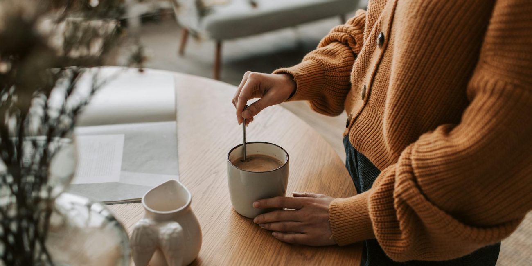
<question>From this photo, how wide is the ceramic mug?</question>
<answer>9.7 cm.</answer>
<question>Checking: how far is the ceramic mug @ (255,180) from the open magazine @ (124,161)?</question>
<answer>28.9 cm.</answer>
